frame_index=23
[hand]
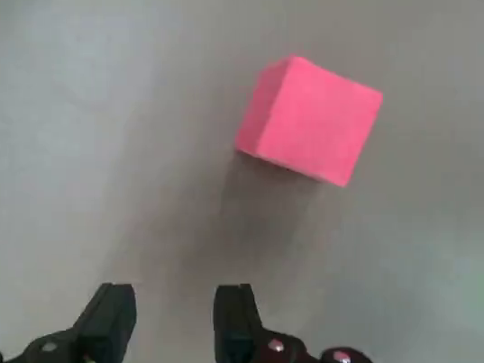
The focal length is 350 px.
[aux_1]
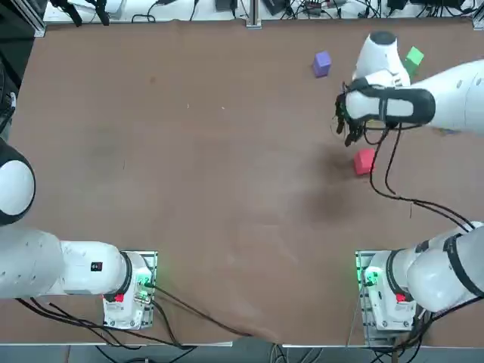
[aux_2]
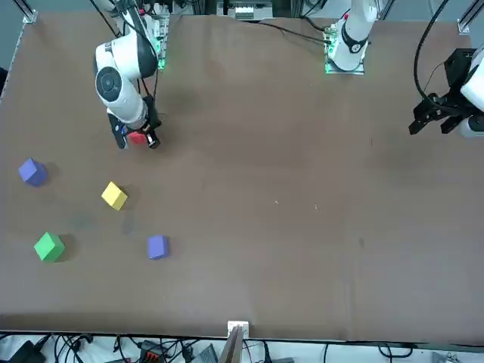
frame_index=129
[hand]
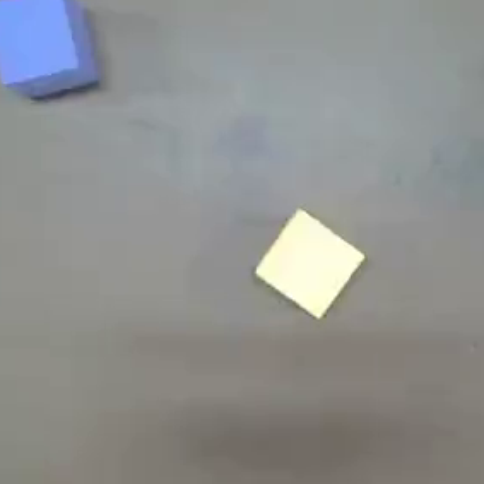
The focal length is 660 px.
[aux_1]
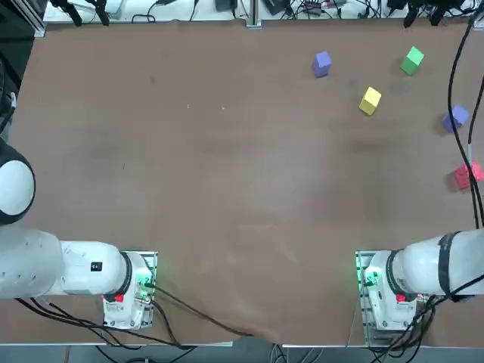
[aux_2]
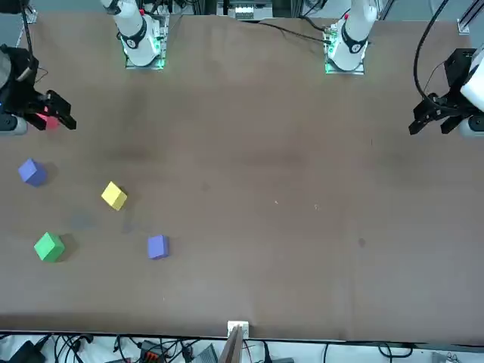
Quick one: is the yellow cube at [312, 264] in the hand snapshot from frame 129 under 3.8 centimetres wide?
no
